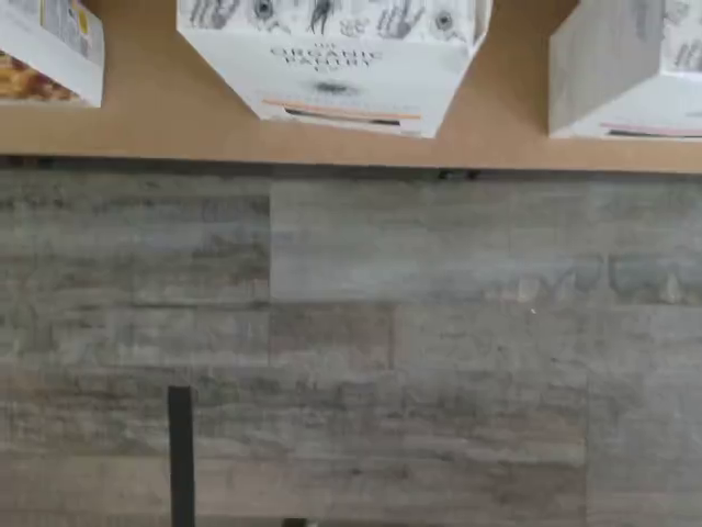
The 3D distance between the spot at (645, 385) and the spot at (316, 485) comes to 266 mm.
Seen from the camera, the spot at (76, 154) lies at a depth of 449 mm.
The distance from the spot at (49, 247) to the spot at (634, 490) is 493 mm.
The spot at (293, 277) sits 519 mm from the camera.
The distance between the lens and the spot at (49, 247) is 525 mm.
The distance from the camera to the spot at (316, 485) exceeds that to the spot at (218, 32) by 257 mm.
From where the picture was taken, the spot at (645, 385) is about 511 mm away.
